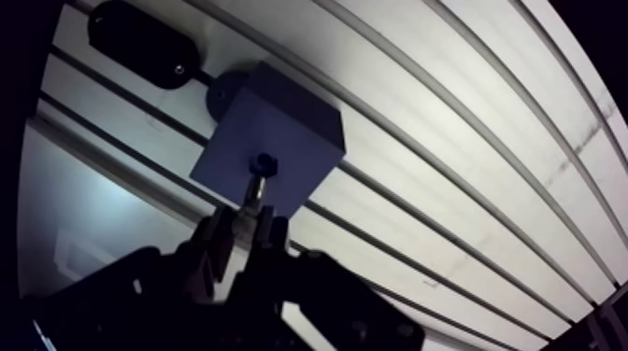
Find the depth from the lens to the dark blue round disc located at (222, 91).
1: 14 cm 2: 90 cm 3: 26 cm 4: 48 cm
3: 26 cm
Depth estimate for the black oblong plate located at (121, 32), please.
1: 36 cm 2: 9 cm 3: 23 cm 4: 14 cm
3: 23 cm
